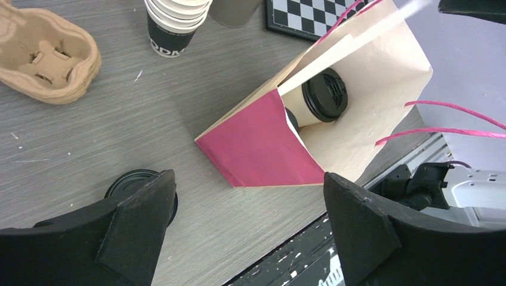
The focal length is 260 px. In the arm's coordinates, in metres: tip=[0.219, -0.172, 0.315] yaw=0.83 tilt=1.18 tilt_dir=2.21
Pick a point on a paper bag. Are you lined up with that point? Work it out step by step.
Paper bag: pixel (261, 155)
Where the gripper would land if lowered straight down: (173, 200)
Gap right in the image ~ 0.068 m
Gap up in the image ~ 0.043 m
Image right, in the arm's axes = (cos(yaw), sin(yaw)) = (cos(0.83), sin(0.83)) = (0.675, 0.738)
Image up, in the arm's axes = (-sin(yaw), cos(yaw)) = (-0.738, 0.675)
Move = gap right * image right + gap up * image up = 0.068 * (0.675, 0.738) + 0.043 * (-0.738, 0.675) = (0.014, 0.079) m
Goal = tip + move = (0.219, -0.172) + (0.014, 0.079) = (0.233, -0.093) m
Distance to move = sqrt(0.014**2 + 0.079**2) = 0.080 m
Lined up (within 0.02 m)? 0.080 >= 0.02, so no
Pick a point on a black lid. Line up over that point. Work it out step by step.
Black lid: pixel (324, 89)
Where the gripper would land if lowered straight down: (173, 200)
Gap right in the image ~ 0.185 m
Gap up in the image ~ 0.159 m
Image right, in the arm's axes = (cos(yaw), sin(yaw)) = (cos(0.83), sin(0.83)) = (0.675, 0.738)
Image up, in the arm's axes = (-sin(yaw), cos(yaw)) = (-0.738, 0.675)
Move = gap right * image right + gap up * image up = 0.185 * (0.675, 0.738) + 0.159 * (-0.738, 0.675) = (0.008, 0.244) m
Goal = tip + move = (0.219, -0.172) + (0.008, 0.244) = (0.227, 0.072) m
Distance to move = sqrt(0.008**2 + 0.244**2) = 0.244 m
Lined up to begin with (within 0.02 m)? 0.244 >= 0.02, so no
